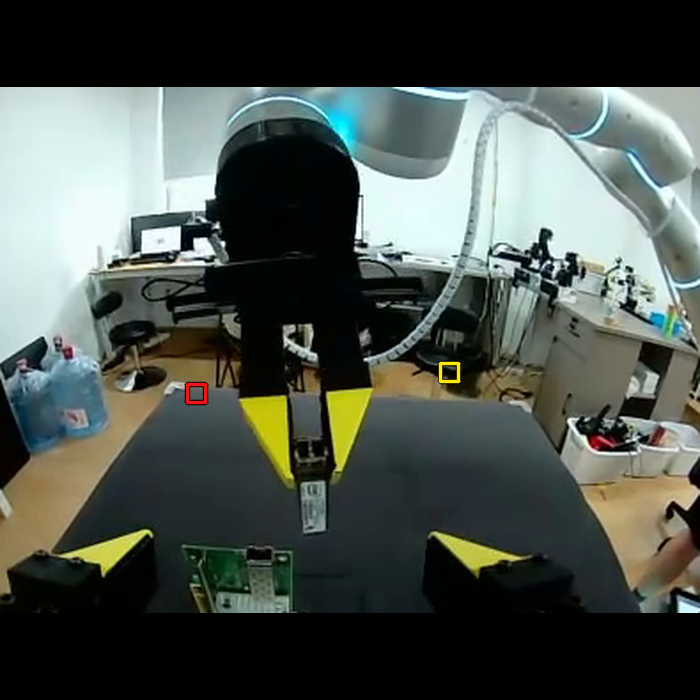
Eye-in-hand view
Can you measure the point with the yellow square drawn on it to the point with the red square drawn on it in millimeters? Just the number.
1498
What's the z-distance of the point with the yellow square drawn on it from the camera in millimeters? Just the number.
1896
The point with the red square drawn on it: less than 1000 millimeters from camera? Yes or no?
Yes.
